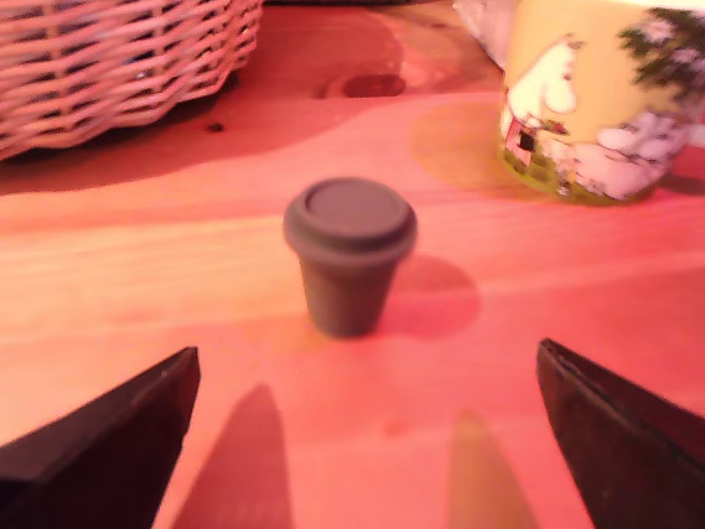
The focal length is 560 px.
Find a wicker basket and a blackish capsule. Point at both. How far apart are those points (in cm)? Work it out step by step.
Wicker basket: pixel (79, 35), depth ≈ 19.1 cm
Blackish capsule: pixel (350, 250), depth ≈ 13.4 cm
Offset across the image ≈ 11.6 cm
Depth offset = 19.1 − 13.4 = 5.7 cm
Total distance = √(offset across the image² + depth offset²) = √(11.6² + 5.7²) = 12.9 cm
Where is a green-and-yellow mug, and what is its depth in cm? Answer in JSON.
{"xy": [611, 72], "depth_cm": 18.6}
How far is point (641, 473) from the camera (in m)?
0.087
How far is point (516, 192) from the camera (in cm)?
22.7
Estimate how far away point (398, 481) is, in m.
0.133
